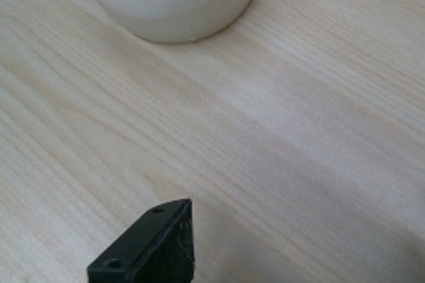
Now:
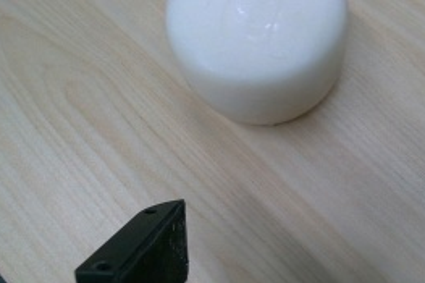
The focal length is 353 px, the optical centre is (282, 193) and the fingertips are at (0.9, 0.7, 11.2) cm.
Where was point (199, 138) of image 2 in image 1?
[120, 65]
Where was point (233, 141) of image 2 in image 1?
[157, 64]
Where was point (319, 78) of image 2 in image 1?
out of view
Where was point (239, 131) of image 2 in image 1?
[161, 53]
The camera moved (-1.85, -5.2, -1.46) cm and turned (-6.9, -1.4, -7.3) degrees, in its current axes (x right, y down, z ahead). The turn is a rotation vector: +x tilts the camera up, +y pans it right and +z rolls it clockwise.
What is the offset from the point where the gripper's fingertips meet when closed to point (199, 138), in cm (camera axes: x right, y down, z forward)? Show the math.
Match in image 1: (120, 65)
Lens distortion: small
Corrected for the turn = (120, 65) rotated by (6.9, 1.4, 7.3) degrees = (143, -4)
Disparity in y = -4 - 138 = -142 px
Pixels from centre = -4 - 193 = -197 px
Depth = (focal length · move down - pixels from centre · move ahead) / disparity = (353 · (-5.2) - (-197) · (-1.46)) / (-142) = (-1835.6 - 287.62) / (-142) = -2123.22 / (-142) = 15.0 cm
Right of the camera = (x - centre x) · depth / focal length = (199 - 282) · 15.0 / 353 = -3.5 cm
Down from the camera = (y - centre y) · depth / focal length = (138 - 193) · 15.0 / 353 = -2.3 cm
From the fingertips = (right, down, depth) - fingertips = (-3.5, -2.3, 15.0) - (0.9, 0.7, 11.2) = (-4.4, -3.0, 3.8) cm
Between the fingers? no
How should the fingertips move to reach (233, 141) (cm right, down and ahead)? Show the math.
Match in image 1: (157, 64)
Lens distortion: small
Corrected for the turn = (157, 64) rotated by (6.9, 1.4, 7.3) degrees = (181, -1)
Disparity in y = -1 - 141 = -142 px
Pixels from centre = -1 - 193 = -194 px
Depth = (focal length · move down - pixels from centre · move ahead) / disparity = (353 · (-5.2) - (-194) · (-1.46)) / (-142) = (-1835.6 - 283.24) / (-142) = -2118.84 / (-142) = 14.9 cm
Right of the camera = (x - centre x) · depth / focal length = (233 - 282) · 14.9 / 353 = -2.1 cm
Down from the camera = (y - centre y) · depth / focal length = (141 - 193) · 14.9 / 353 = -2.2 cm
From the fingertips = (right, down, depth) - fingertips = (-2.1, -2.2, 14.9) - (0.9, 0.7, 11.2) = (-3.0, -2.9, 3.7) cm
Between the fingers? no
